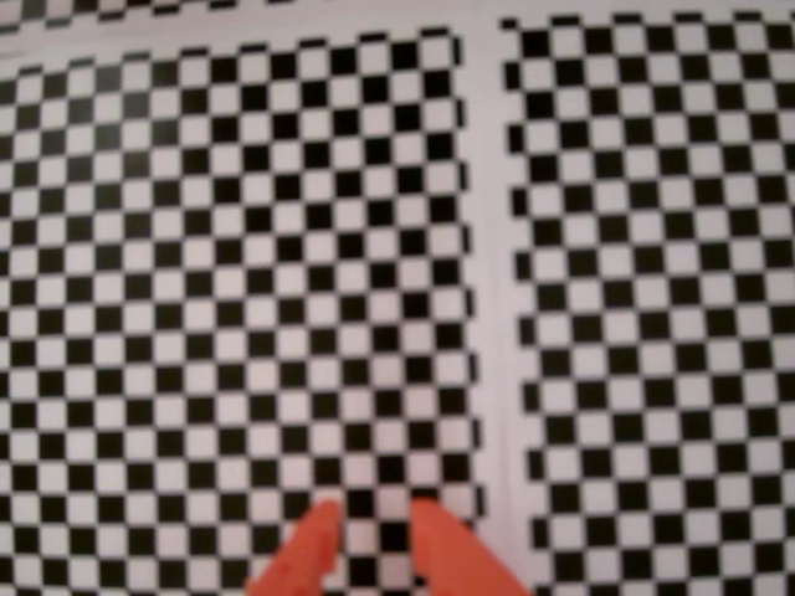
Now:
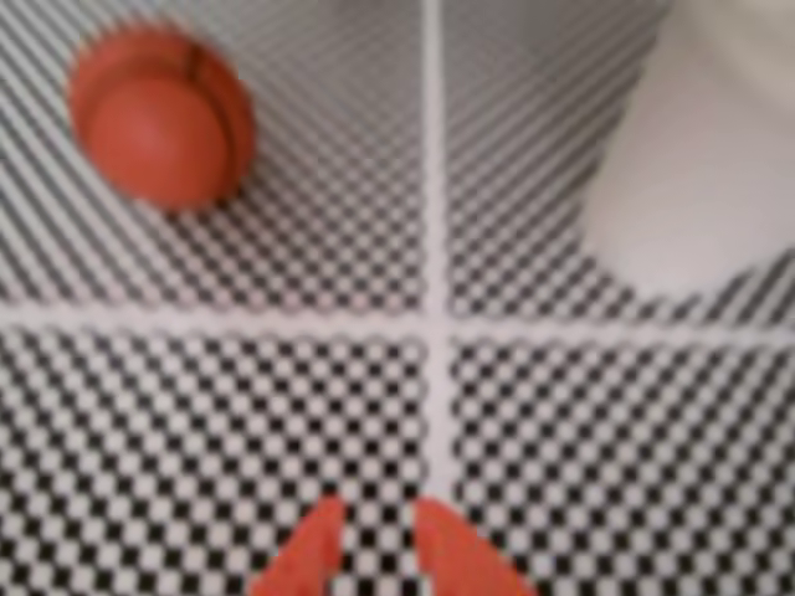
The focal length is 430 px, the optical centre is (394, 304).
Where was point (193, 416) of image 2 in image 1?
[118, 156]
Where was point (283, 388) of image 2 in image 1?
[254, 105]
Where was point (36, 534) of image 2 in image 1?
out of view
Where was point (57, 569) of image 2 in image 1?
out of view
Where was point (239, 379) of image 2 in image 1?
[178, 92]
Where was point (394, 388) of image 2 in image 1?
[435, 88]
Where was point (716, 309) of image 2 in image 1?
out of view
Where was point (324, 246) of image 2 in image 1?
out of view
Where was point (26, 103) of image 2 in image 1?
out of view
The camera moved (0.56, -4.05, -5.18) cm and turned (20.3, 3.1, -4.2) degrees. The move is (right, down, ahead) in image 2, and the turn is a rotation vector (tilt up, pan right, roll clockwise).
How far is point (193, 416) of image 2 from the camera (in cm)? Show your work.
In image 1: (118, 156)
Lens distortion: small
With the camera's turn undone = (118, 156) rotated by (-20.3, -3.1, 4.2) degrees = (109, 292)
Shift in y = 292 - 416 = -124 px
Pixels from centre = 292 - 304 = -12 px
Depth = (focal length × move down - pixels from centre × move ahead) / shift = (430 × (-4.05) - (-12) × (-5.18)) / (-124) = (-1741.5 - 62.16) / (-124) = -1803.66 / (-124) = 14.5 cm
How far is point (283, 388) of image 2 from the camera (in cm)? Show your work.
In image 1: (254, 105)
Lens distortion: small
With the camera's turn undone = (254, 105) rotated by (-20.3, -3.1, 4.2) degrees = (251, 259)
Shift in y = 259 - 388 = -129 px
Pixels from centre = 259 - 304 = -45 px
Depth = (focal length × move down - pixels from centre × move ahead) / shift = (430 × (-4.05) - (-45) × (-5.18)) / (-129) = (-1741.5 - 233.1) / (-129) = -1974.6 / (-129) = 15.3 cm
